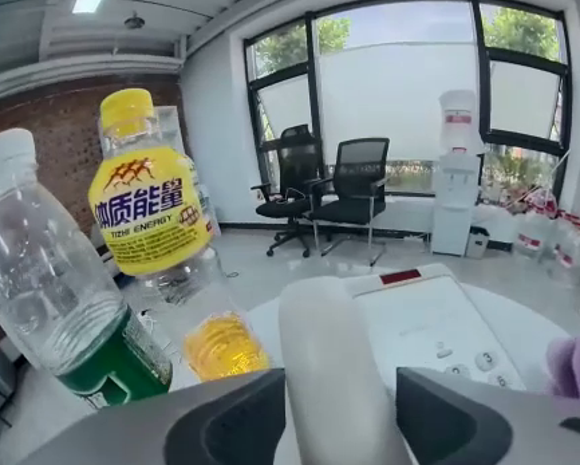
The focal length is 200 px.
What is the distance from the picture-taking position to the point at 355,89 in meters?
1.92

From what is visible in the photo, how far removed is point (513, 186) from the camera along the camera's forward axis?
1.23 m

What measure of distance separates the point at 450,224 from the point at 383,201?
602 mm

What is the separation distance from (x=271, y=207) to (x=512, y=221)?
222.7cm

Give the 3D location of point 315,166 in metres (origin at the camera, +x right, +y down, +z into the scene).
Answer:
(0.233, -0.651, 1.983)

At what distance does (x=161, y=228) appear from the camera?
10.3 centimetres

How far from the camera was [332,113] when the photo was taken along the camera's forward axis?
2.15 m

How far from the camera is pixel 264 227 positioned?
9.364 ft

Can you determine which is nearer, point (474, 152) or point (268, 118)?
point (474, 152)

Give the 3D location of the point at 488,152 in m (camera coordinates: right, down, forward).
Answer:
(1.811, -0.891, 1.335)

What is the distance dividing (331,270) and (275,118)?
214.3cm

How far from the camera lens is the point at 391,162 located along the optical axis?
6.522ft

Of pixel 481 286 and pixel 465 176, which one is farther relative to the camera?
pixel 465 176

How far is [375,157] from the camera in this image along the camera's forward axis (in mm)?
1533

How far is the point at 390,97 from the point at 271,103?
1.49 metres

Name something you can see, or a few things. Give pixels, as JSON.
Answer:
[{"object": "handset", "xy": [340, 461]}]

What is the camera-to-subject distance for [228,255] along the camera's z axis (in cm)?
226.1

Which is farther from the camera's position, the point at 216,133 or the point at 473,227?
the point at 216,133
